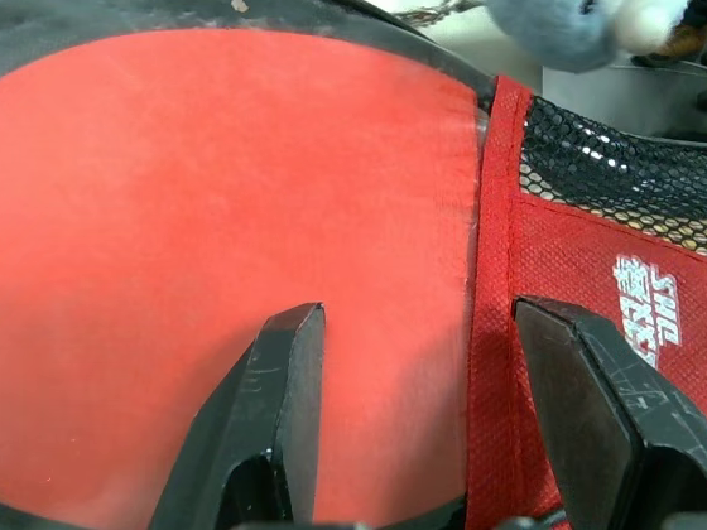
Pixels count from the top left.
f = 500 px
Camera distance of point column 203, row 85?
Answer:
0.146 m
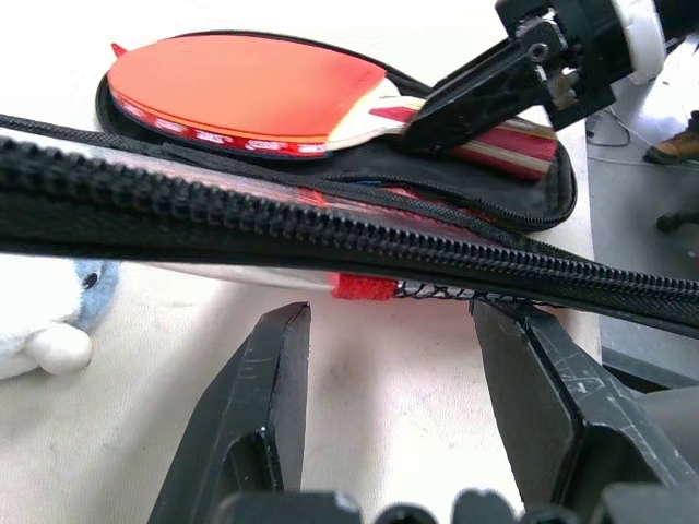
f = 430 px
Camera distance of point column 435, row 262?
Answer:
0.075 m
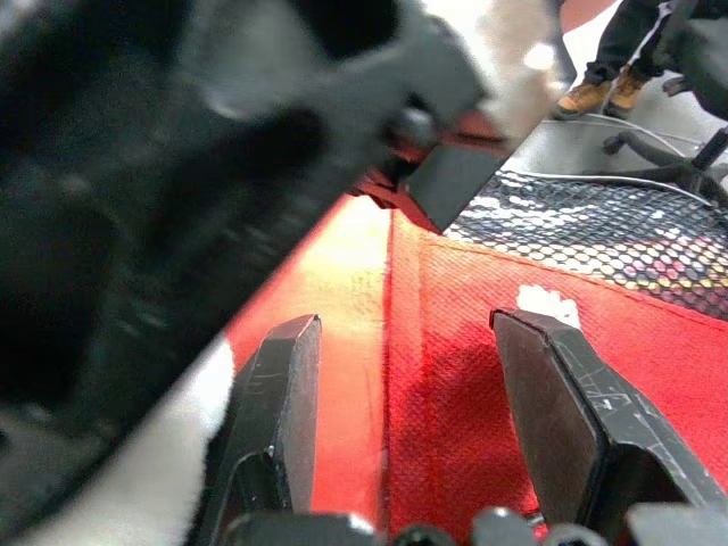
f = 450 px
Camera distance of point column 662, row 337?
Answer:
0.120 m
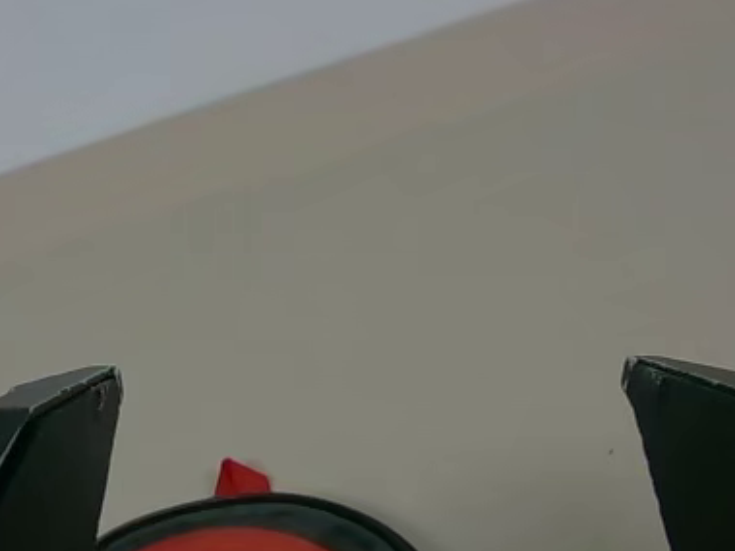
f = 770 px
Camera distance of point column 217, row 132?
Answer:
0.554 m
